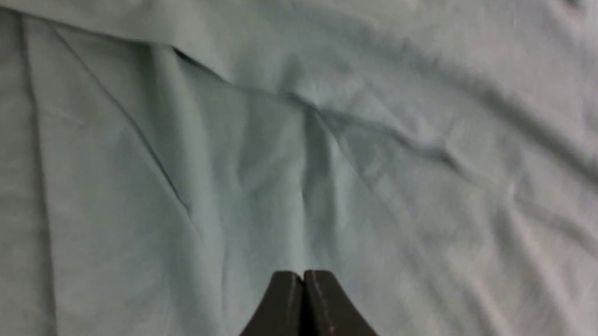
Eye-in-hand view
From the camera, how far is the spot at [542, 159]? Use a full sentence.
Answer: The camera's distance to the spot at [542, 159] comes out to 292 mm.
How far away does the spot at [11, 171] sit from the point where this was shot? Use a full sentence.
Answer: The range from the camera to the spot at [11, 171] is 251 mm.
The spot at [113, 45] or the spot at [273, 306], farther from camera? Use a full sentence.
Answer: Out of the spot at [113, 45] and the spot at [273, 306], the one further from the camera is the spot at [113, 45].
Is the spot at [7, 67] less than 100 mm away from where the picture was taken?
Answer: no
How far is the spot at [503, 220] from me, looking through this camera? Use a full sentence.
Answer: The spot at [503, 220] has a depth from the camera of 278 mm.
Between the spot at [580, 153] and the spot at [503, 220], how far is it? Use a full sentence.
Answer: Measured point to point, the spot at [503, 220] and the spot at [580, 153] are 64 mm apart.
